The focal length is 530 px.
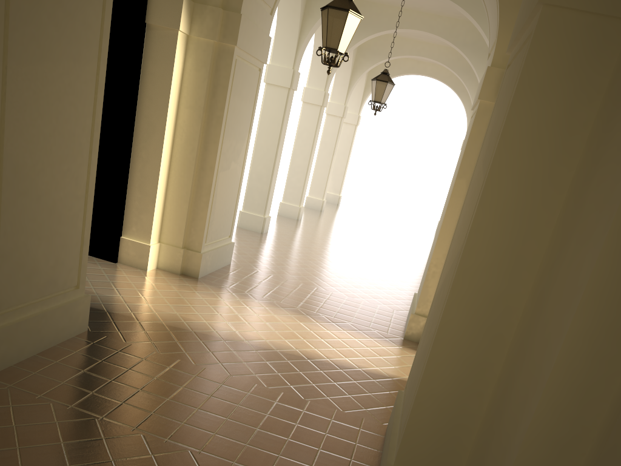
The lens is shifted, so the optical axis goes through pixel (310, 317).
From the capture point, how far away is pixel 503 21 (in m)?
6.95

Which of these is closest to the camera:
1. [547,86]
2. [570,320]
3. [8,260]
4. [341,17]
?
[570,320]

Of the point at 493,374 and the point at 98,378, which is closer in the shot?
the point at 493,374

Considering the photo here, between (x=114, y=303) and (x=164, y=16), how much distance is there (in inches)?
161

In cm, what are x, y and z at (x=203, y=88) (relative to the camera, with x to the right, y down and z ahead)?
(-160, -342, 794)

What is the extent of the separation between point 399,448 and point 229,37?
656 cm

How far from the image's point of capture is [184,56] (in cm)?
786

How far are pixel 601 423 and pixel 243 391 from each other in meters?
3.60

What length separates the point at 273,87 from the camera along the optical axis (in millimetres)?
12821

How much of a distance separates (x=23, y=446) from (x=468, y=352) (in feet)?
10.8

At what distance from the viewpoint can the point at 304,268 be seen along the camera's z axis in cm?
1123

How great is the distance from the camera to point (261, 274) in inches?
393

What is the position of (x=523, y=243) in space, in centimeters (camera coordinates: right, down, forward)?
(136, -47, 339)

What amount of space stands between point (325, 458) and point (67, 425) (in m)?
2.16

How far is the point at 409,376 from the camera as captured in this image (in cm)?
510

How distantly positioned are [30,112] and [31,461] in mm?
2780

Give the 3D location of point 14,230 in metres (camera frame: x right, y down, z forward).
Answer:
(-2.54, -0.75, 4.56)

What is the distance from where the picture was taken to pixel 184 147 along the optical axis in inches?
325

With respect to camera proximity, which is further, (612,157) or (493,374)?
(493,374)

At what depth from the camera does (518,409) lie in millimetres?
2926

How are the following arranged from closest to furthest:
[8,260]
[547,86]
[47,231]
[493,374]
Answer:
[547,86]
[493,374]
[8,260]
[47,231]

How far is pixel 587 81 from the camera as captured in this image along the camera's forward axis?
3.08 m
